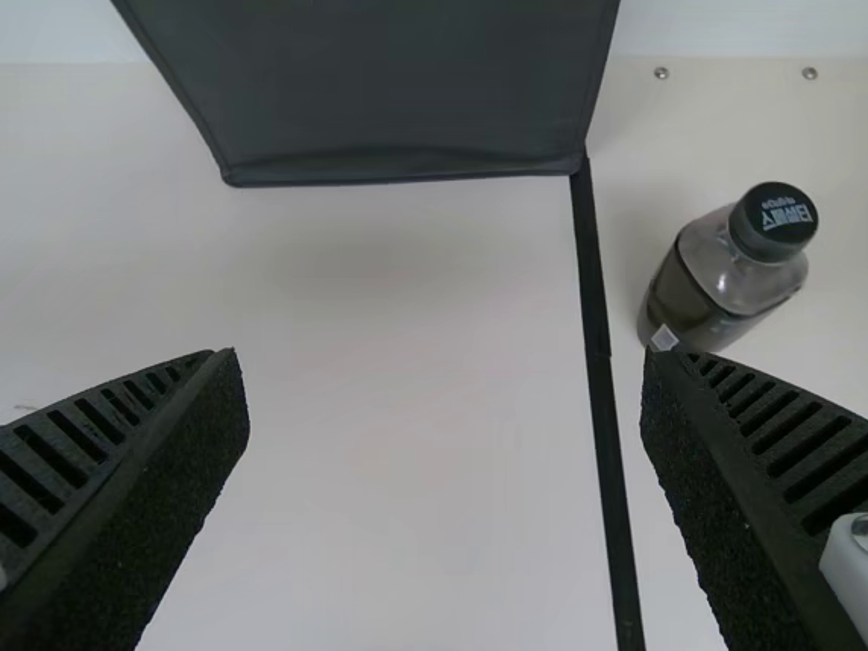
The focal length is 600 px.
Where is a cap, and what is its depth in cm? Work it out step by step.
Pixel: (774, 222)
Edges: (745, 254), (800, 190)
Size in the image = sqrt((800 - 745)**2 + (254 - 190)**2) = 84 px
Actual size ~ 4.3 cm
Depth = focal length * actual size / size in the image = 600 * 4.3 / 84 = 30.7 cm
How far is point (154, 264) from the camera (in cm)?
46.0
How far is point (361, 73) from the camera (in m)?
0.378
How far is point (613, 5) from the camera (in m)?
0.352
